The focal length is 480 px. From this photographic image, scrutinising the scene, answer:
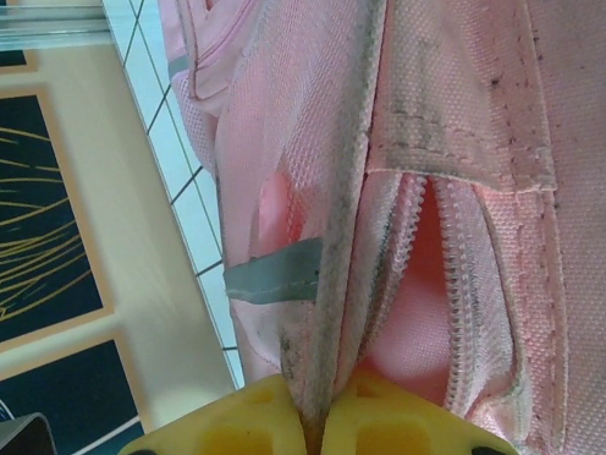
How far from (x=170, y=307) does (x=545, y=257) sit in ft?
2.021

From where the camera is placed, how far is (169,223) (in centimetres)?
68.9

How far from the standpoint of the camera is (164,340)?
655mm

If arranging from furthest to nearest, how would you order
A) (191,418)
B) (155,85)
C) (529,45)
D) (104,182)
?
1. (104,182)
2. (155,85)
3. (529,45)
4. (191,418)

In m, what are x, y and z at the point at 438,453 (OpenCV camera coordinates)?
(0.018, 0.030, 0.063)

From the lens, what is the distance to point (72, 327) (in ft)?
1.996

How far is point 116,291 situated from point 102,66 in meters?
0.329

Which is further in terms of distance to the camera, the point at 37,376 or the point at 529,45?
the point at 37,376

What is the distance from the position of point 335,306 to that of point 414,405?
0.020 metres

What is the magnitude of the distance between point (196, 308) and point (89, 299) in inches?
5.54

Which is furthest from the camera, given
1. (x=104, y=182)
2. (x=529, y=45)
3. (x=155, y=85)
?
(x=104, y=182)

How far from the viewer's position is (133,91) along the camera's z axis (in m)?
0.639

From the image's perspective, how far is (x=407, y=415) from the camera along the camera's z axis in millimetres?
72

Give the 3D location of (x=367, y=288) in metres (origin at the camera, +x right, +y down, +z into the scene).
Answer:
(0.011, 0.010, 0.081)

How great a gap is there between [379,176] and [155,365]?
2.073 feet

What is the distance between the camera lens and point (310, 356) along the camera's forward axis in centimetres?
8.2

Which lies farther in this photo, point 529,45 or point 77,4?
point 77,4

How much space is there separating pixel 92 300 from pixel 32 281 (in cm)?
7.5

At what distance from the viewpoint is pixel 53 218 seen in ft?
2.053

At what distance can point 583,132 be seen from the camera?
4.22 inches

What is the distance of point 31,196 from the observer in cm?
62.0

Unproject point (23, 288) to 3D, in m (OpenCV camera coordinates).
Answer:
(-0.346, 0.075, 0.593)

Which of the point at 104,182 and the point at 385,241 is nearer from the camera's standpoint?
the point at 385,241
